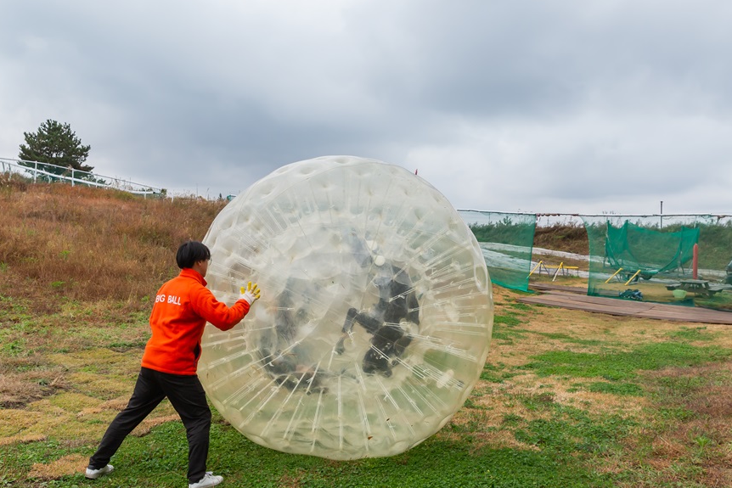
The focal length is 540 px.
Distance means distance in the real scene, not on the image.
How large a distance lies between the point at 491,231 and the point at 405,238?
1682 centimetres

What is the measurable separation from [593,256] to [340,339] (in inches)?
645

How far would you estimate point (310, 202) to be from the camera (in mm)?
4010

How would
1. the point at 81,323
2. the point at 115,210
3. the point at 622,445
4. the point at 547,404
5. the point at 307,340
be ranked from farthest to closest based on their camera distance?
the point at 115,210 → the point at 81,323 → the point at 547,404 → the point at 622,445 → the point at 307,340

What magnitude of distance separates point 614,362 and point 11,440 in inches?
306

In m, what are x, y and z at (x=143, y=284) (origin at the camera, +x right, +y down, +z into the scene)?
(-4.67, 0.86, 11.11)

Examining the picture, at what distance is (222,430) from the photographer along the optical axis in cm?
487

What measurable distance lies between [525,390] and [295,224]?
4.08m

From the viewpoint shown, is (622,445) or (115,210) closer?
(622,445)

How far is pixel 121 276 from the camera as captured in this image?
1127 centimetres

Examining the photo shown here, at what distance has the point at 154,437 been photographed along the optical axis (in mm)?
4611

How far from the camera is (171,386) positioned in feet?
12.3

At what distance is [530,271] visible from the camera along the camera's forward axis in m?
19.2

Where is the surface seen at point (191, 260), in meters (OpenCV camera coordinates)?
(-1.25, 0.12, 3.82)

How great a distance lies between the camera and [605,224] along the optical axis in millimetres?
18230

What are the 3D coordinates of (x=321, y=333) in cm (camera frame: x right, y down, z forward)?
(-31, 63, 371)

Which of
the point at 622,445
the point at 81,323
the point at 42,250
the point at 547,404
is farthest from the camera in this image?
the point at 42,250

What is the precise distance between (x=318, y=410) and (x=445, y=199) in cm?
196

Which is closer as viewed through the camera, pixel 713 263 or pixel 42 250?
pixel 42 250

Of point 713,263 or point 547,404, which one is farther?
point 713,263

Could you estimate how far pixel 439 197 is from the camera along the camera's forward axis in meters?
4.44

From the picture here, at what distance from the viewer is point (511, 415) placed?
557 cm

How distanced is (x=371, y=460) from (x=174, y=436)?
1765 millimetres
